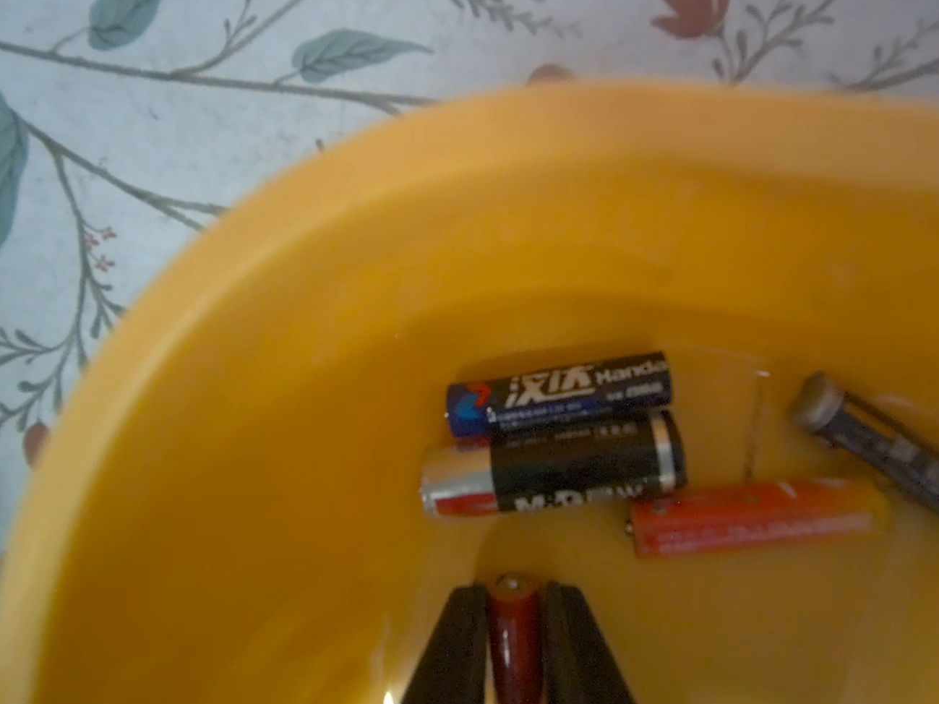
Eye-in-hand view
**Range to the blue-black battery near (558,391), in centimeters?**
9

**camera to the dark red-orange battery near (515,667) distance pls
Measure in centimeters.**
8

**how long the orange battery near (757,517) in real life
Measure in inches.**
2

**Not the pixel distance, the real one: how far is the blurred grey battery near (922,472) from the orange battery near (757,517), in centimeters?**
3

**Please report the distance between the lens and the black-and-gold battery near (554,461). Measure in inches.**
4

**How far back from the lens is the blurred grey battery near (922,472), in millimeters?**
87

